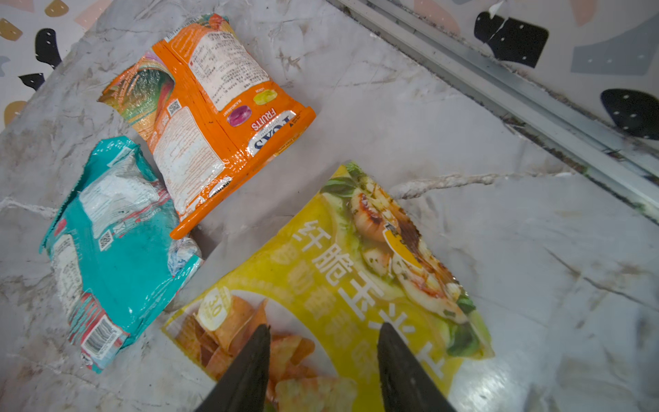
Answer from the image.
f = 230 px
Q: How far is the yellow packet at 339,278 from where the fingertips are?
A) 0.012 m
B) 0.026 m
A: B)
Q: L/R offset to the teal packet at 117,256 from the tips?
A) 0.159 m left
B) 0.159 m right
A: A)
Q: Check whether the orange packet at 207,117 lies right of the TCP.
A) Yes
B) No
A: B)
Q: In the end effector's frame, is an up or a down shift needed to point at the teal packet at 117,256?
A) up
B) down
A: B)
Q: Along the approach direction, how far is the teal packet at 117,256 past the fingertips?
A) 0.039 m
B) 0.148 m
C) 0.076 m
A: C)
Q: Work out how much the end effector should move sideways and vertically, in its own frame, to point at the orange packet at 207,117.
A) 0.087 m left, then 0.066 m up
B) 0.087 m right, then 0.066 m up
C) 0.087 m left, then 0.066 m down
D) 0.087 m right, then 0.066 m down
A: A)
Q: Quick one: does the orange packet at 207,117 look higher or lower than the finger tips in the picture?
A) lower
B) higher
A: B)
